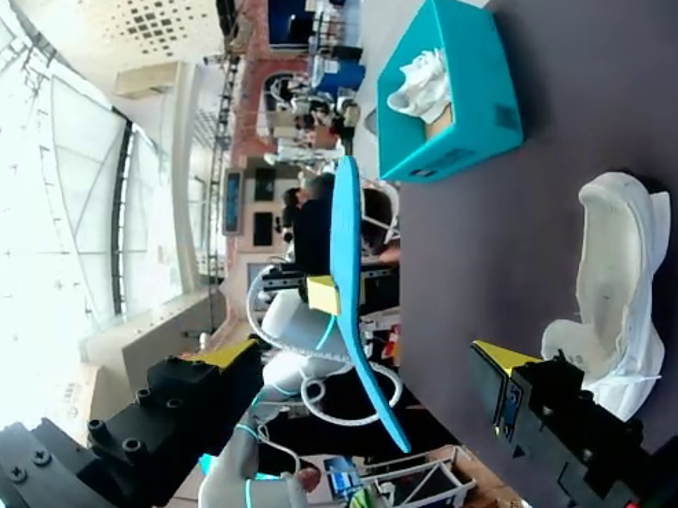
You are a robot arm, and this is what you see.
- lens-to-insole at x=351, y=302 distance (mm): 186
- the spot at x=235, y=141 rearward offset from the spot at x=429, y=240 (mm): 6020
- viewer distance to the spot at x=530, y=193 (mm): 376
